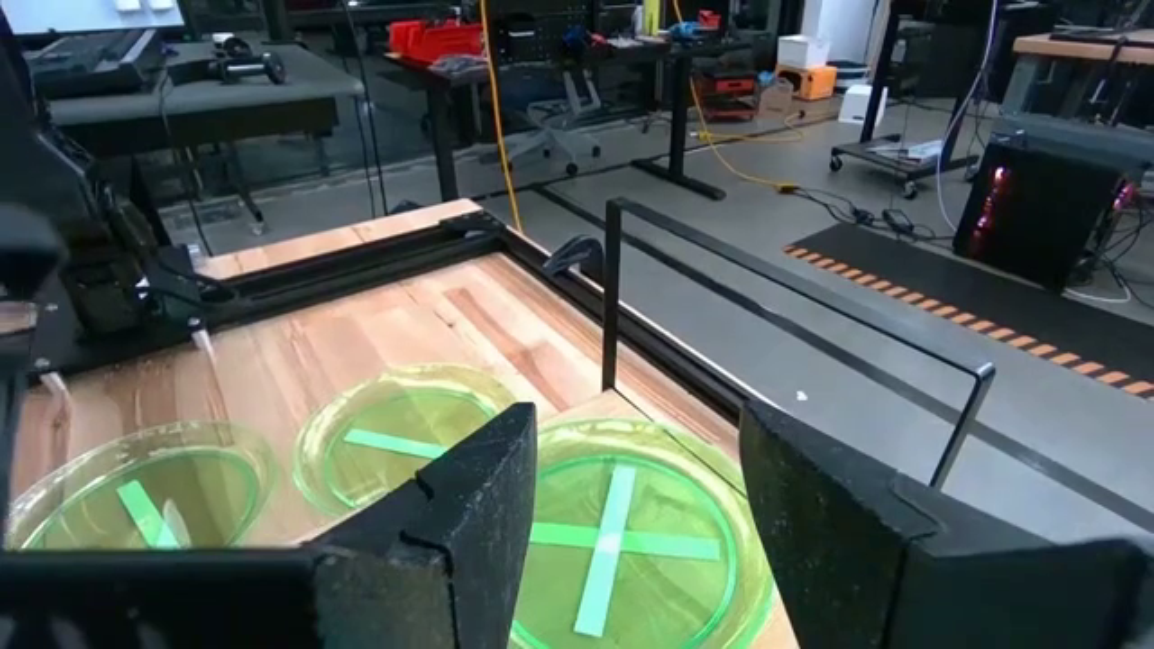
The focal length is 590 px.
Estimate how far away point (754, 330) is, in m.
2.126
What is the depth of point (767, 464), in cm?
9.3
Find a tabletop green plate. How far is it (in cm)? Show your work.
Location: (166, 489)
Opposite edges: (35, 485), (271, 485)
Size in the image = 271 - 35 = 236 px
Real size ~ 15.6 cm
Distance = focal length * real size / size in the image = 590 * 15.6 / 236 = 39.0 cm
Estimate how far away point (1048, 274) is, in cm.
232.8
